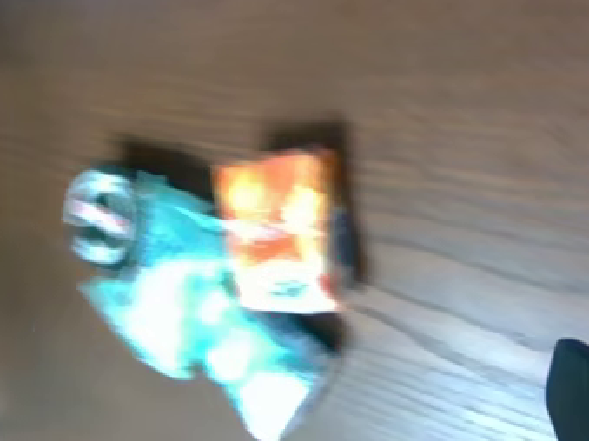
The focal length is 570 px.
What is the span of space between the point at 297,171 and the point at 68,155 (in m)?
0.23

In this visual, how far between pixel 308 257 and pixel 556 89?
0.398 feet

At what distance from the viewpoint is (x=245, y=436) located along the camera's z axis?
34.1cm

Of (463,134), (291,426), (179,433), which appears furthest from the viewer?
(179,433)

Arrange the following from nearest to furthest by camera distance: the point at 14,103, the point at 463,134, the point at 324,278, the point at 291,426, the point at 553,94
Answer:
the point at 553,94, the point at 463,134, the point at 324,278, the point at 291,426, the point at 14,103

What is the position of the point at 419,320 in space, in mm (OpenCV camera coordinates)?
(56, 45, 260)

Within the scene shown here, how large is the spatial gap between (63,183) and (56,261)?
6.8 cm

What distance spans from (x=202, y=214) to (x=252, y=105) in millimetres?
64

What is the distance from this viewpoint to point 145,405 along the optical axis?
0.40 meters

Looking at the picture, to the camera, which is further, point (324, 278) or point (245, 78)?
point (245, 78)

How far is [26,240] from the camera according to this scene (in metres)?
0.47

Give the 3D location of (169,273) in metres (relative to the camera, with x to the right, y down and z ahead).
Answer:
(-0.067, 0.028, 0.300)

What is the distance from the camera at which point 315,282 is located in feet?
0.85

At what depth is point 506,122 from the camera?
0.23 m

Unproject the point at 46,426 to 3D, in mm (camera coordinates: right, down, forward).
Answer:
(-222, 184, 493)

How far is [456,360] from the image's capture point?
253mm

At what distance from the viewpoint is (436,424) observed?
26.4cm

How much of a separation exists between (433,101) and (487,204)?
0.05 m

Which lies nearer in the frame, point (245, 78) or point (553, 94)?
point (553, 94)

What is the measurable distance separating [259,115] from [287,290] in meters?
0.09

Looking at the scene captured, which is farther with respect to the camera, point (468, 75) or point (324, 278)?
point (324, 278)

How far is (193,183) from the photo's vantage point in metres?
0.33

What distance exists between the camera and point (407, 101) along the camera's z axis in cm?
24.7
